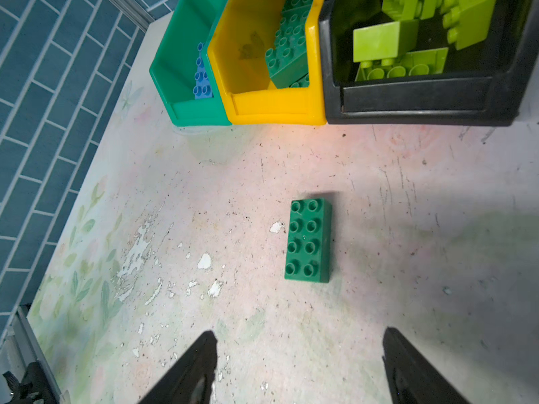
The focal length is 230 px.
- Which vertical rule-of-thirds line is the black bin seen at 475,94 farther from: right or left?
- left
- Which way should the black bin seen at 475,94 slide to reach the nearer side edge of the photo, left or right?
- right
